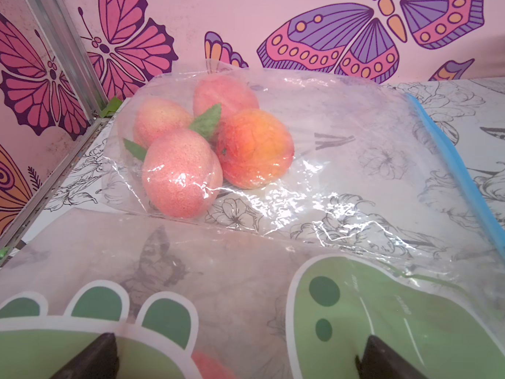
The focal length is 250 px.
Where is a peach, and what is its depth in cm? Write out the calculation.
Location: (255, 142)
Edges: (219, 159), (290, 135)
Size in pixels = √((290 - 219)² + (159 - 135)²) = 75 px
Real size ≈ 6.8 cm
Distance from the camera = focal length · real size / size in pixels = 250 · 6.8 / 75 = 22.7 cm
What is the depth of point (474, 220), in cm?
20.4
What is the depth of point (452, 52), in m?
0.368
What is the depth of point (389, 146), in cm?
27.5
